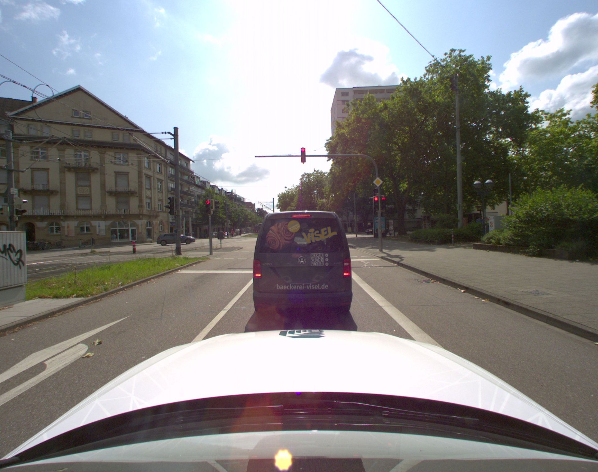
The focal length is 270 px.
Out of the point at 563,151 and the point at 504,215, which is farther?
the point at 563,151

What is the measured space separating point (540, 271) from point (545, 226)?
4.17 m

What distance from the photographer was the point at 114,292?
6.45 m

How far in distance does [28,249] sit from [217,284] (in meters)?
4.03

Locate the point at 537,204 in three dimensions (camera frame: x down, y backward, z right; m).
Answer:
(-1.17, -9.98, 8.71)

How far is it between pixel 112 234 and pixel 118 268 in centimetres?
4655

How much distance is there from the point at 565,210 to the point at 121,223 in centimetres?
5074

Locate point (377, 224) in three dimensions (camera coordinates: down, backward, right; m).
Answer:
(-1.30, -29.87, 8.52)

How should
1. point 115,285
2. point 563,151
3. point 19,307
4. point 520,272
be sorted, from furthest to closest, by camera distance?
point 563,151 > point 520,272 > point 115,285 > point 19,307

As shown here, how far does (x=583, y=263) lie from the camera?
319 inches

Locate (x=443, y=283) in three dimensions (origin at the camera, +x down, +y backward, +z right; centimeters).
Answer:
(124, -731, 383)

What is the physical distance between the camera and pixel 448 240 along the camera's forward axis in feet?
56.9

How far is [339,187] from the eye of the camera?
116 feet

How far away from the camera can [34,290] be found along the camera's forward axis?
605cm

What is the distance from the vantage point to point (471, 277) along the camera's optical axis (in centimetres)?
715

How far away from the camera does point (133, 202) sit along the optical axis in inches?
1728

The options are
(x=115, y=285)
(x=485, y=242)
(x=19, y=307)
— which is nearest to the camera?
(x=19, y=307)

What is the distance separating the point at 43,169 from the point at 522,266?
54755mm

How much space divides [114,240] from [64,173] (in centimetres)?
1189

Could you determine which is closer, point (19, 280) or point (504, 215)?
point (19, 280)

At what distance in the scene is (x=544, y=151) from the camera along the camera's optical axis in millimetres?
38824

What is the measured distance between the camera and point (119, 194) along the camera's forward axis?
4302cm

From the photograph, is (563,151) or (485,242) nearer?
(485,242)
